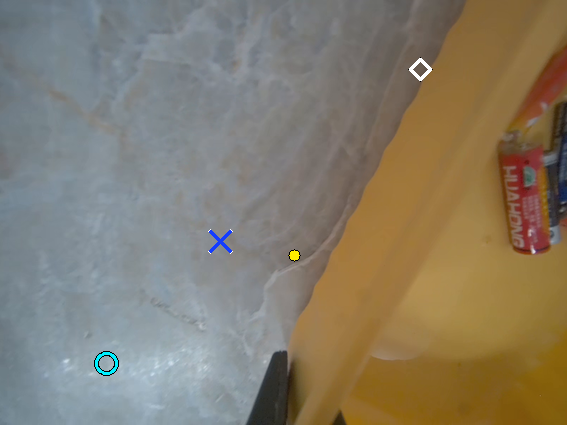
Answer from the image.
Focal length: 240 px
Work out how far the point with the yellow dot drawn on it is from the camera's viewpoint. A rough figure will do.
113 mm.
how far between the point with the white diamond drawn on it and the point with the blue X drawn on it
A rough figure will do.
111 mm.
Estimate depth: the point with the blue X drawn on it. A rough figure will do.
108 mm.
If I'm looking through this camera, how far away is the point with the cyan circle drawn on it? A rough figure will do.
112 mm.
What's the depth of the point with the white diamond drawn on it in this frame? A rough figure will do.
103 mm.
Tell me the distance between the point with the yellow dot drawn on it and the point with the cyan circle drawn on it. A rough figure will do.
100 mm.
